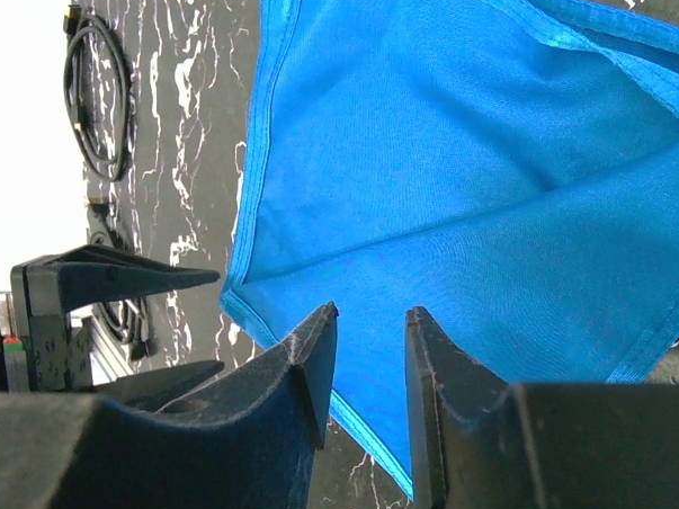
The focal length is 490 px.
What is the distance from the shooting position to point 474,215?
0.200m

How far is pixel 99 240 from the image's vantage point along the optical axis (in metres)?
0.606

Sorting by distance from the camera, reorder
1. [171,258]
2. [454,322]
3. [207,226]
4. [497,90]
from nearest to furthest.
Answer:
[497,90], [454,322], [207,226], [171,258]

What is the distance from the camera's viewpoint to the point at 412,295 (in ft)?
0.768

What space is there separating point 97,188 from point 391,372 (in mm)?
462

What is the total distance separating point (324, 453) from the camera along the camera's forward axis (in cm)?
32.4

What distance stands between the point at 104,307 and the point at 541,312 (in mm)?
585

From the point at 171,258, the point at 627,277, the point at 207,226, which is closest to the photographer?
the point at 627,277

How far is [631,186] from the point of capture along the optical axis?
0.144 m

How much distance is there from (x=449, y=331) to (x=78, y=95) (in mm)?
513

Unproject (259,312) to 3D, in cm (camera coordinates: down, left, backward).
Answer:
(3.8, 5.2, -33.1)

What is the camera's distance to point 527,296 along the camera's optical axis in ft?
0.607

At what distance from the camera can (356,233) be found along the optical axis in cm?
26.0

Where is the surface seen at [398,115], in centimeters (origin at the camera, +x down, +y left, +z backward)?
(-6.4, -2.7, -22.3)

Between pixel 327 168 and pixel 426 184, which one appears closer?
pixel 426 184

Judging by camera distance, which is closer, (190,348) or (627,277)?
(627,277)

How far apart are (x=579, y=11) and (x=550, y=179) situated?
2.20 inches

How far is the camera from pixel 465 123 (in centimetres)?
19.4

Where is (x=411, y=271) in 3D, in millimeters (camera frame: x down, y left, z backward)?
(8, -35, -232)

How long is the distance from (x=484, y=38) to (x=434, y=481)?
16.2 centimetres

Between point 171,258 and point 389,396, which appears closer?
point 389,396

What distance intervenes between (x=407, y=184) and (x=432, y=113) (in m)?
0.036

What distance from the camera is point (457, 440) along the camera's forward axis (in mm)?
43
